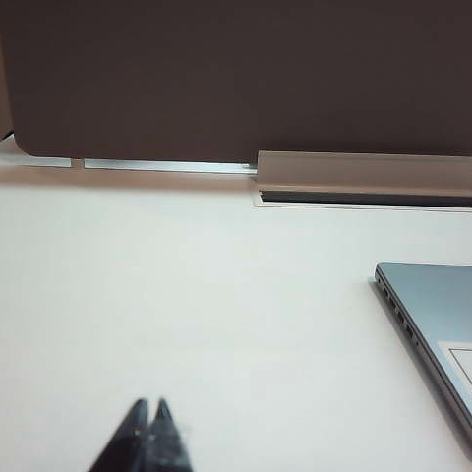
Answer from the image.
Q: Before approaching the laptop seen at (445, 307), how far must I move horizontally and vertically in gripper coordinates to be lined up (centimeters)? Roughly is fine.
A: Move the gripper 23 cm right and 17 cm down.
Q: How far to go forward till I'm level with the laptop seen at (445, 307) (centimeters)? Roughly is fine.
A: Close to 25 cm.
